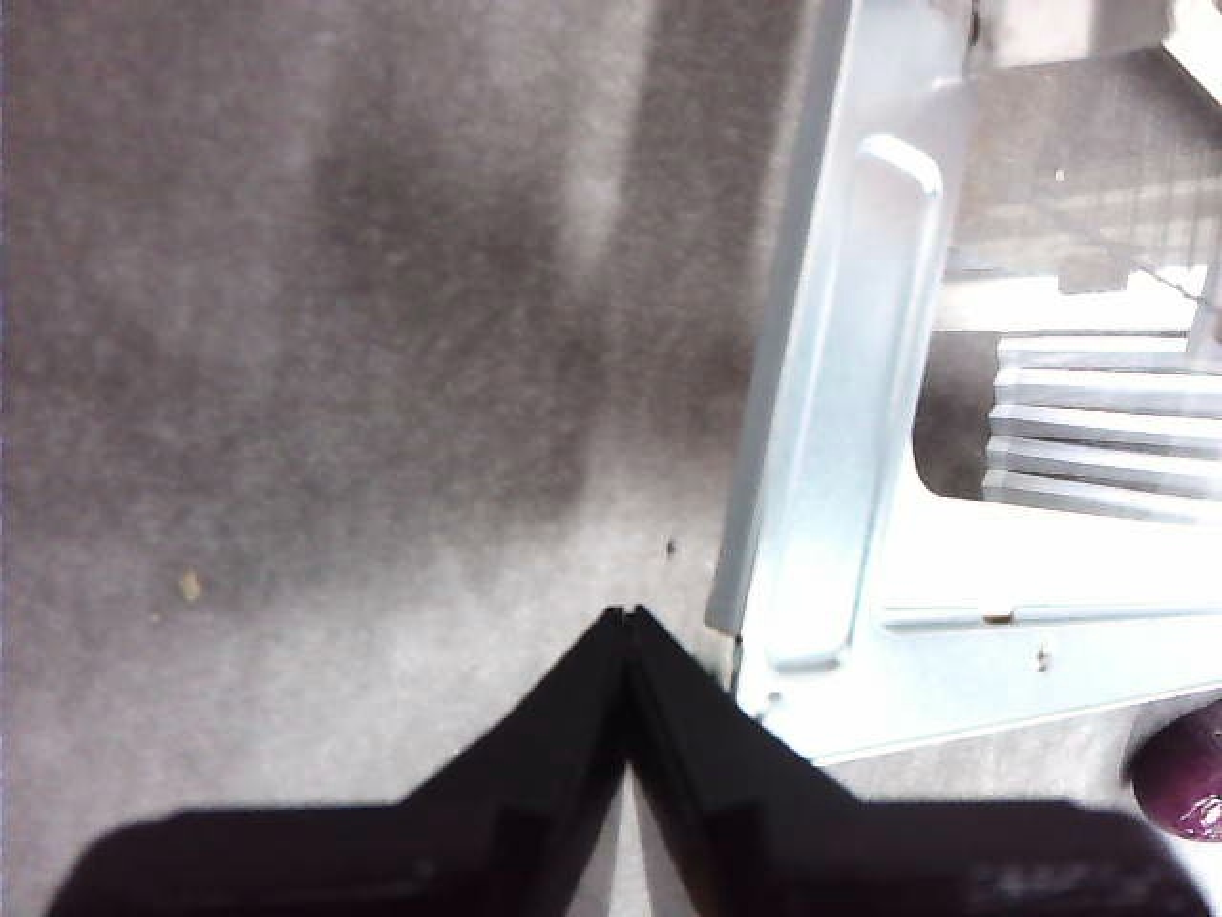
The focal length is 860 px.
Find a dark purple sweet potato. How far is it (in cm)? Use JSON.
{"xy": [1184, 774], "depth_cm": 33.1}
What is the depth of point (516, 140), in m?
0.133
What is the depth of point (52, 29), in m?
0.097
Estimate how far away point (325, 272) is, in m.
0.120
